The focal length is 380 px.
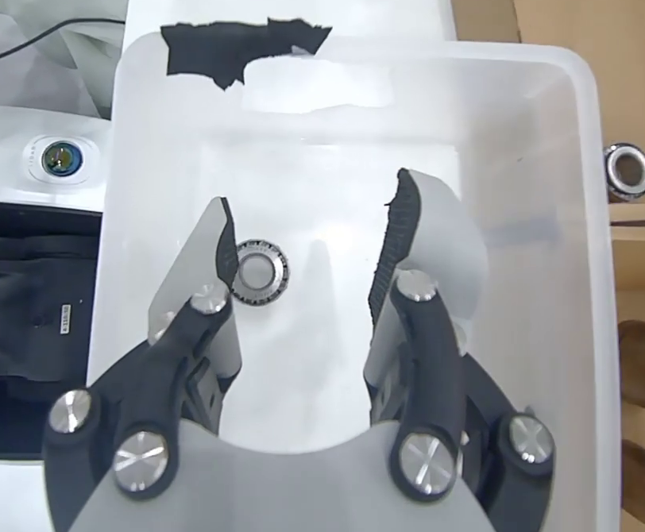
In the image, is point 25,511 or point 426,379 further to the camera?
point 25,511

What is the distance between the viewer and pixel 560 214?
16.2 centimetres

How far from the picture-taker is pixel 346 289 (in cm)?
23.8

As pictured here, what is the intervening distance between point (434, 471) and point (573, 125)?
0.500 ft

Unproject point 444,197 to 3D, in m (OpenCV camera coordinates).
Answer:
(0.034, -0.019, 0.107)

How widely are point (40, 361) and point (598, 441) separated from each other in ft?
2.00

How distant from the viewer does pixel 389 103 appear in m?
0.19

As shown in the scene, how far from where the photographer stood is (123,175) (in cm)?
14.0

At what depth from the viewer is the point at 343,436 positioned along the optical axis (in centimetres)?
23.9

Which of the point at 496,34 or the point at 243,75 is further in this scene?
the point at 496,34

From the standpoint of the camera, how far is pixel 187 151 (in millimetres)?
229

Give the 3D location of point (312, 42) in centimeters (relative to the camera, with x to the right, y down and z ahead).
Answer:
(-0.4, -8.8, 13.8)

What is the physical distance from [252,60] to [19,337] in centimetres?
55.8

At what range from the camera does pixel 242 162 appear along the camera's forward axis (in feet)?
0.76

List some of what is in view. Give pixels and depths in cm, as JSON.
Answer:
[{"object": "bin", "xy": [588, 114], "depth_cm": 14.7}, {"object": "bearing", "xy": [258, 271], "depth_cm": 22.3}]

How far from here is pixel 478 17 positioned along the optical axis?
20.4 centimetres

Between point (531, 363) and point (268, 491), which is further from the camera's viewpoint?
point (531, 363)

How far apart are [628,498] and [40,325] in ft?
2.07
